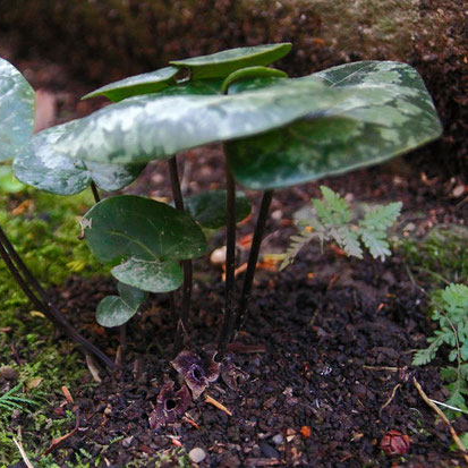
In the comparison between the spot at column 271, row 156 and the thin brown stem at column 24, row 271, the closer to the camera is the spot at column 271, row 156.
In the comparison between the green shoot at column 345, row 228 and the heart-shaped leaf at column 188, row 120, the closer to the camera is the heart-shaped leaf.
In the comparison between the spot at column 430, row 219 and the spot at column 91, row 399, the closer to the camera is the spot at column 91, row 399.
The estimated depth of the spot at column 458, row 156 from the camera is 0.616 m.
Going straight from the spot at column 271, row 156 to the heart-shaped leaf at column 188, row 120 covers 0.045 m.
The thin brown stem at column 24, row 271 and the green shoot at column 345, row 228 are 0.185 m apart.
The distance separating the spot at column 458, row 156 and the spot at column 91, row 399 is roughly 0.297 m.
